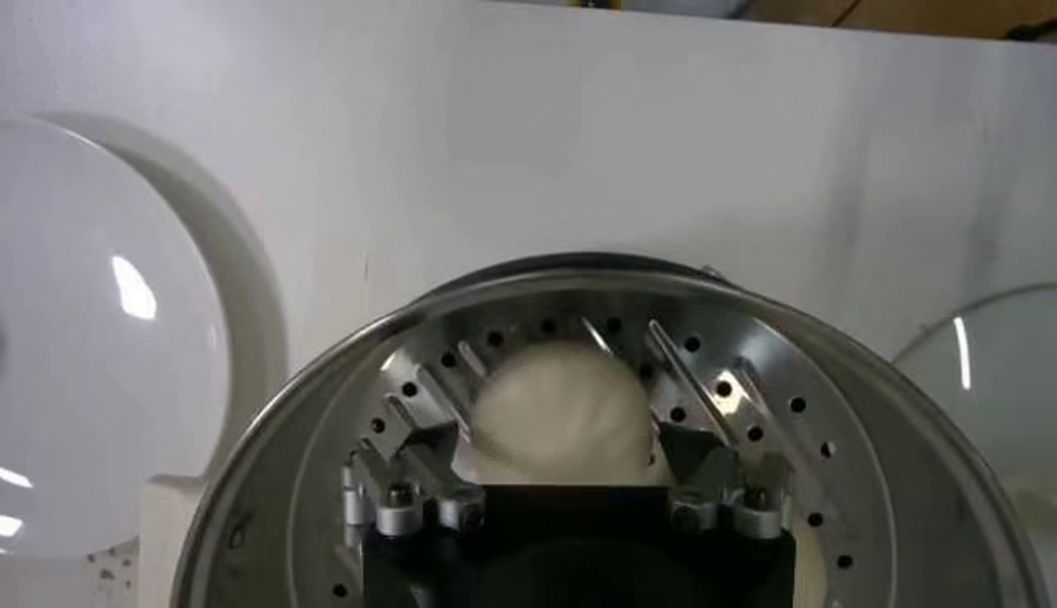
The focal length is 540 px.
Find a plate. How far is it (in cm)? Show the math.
Position in the image: (116, 365)
Edges: (114, 157), (114, 544)
Size in the image = 544 - 157 = 387 px
Physical size ≈ 29.3 cm
Distance = focal length × physical size / size in the image = 540 × 29.3 / 387 = 40.9 cm
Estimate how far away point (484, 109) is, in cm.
36.8
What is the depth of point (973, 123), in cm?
35.9
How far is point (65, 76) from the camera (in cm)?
37.5
